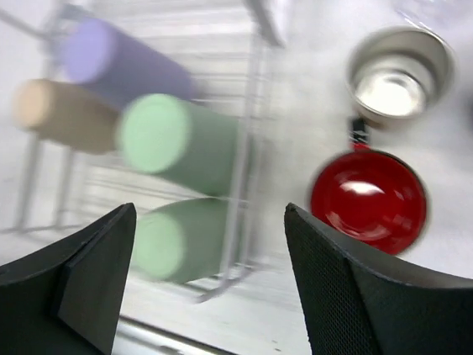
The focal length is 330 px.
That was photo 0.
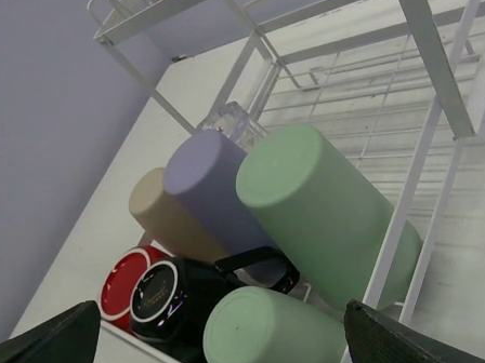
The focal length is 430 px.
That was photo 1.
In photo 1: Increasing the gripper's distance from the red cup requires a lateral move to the right.
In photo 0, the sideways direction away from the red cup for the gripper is left.
